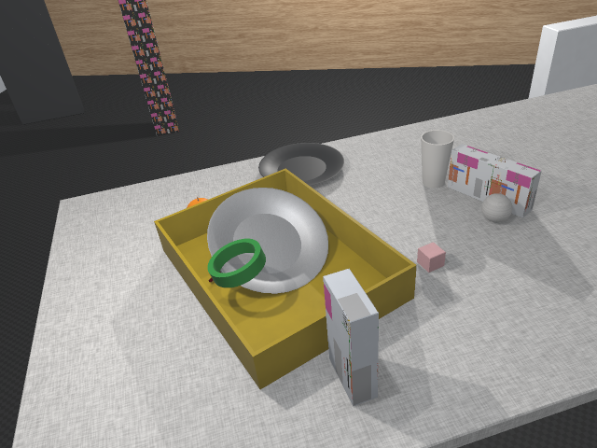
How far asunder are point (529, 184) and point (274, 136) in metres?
2.081

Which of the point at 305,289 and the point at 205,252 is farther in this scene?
the point at 205,252

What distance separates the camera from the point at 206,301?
2.647ft

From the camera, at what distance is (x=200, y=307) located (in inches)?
33.85

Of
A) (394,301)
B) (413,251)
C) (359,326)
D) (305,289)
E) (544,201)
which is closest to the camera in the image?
(359,326)

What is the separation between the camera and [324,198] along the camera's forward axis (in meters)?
0.963

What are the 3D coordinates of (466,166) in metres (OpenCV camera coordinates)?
(0.349, -0.119, 1.023)

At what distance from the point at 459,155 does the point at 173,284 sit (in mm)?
630

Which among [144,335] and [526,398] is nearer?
[526,398]

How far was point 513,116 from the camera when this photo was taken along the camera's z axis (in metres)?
1.334

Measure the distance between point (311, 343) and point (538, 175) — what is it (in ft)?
1.827

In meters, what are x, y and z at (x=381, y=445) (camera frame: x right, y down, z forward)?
(0.106, 0.284, 0.633)

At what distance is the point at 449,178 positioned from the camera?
107.4 centimetres

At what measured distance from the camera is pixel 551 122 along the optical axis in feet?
4.217

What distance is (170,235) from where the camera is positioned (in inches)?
38.57

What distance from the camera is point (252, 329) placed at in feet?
2.639

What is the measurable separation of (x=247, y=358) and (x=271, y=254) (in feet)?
0.833

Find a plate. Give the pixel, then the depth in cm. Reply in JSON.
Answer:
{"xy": [277, 233], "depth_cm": 94.4}

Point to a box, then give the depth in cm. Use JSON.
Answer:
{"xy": [492, 177], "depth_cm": 98.8}
